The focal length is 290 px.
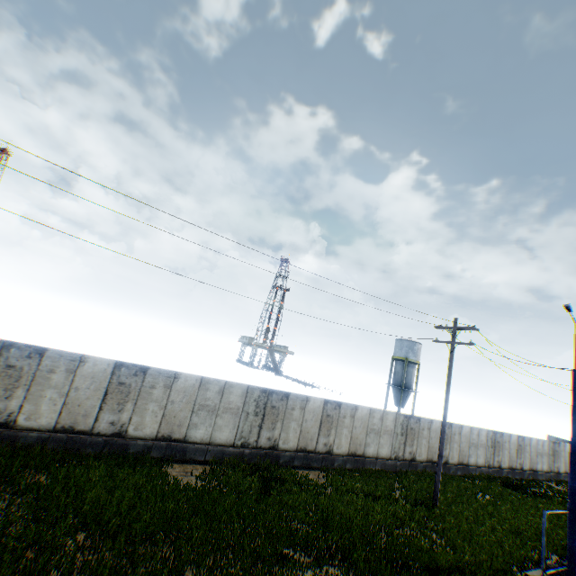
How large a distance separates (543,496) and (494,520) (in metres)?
12.0

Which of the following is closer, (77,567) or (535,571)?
(77,567)

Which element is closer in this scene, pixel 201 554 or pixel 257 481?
pixel 201 554

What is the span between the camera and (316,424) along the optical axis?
53.8 feet

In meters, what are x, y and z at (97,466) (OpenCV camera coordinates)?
(-6.60, 6.20, 9.99)

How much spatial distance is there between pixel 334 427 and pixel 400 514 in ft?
17.0

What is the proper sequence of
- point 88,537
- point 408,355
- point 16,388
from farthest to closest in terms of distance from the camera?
point 408,355 > point 16,388 > point 88,537

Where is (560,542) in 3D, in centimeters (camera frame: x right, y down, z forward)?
(1312, 1226, 1388)

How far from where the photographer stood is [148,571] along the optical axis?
6.55 m

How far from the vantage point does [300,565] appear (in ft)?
26.8

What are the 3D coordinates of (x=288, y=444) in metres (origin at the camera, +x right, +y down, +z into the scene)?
(0.02, 8.39, 15.47)

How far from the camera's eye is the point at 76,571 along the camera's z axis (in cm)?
609

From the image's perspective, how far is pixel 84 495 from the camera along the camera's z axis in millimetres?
8383

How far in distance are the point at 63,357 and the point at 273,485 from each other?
32.4 ft

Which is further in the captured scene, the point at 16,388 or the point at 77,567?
the point at 16,388

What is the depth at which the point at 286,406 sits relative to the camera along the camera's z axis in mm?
15617

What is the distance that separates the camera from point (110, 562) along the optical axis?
673cm

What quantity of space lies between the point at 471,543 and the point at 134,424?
48.3 ft

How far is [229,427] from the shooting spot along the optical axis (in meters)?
14.1

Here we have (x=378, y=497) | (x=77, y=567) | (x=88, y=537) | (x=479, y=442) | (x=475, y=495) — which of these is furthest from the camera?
(x=479, y=442)

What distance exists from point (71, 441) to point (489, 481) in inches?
1045

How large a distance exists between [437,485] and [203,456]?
38.1 feet

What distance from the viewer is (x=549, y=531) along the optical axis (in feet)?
47.2
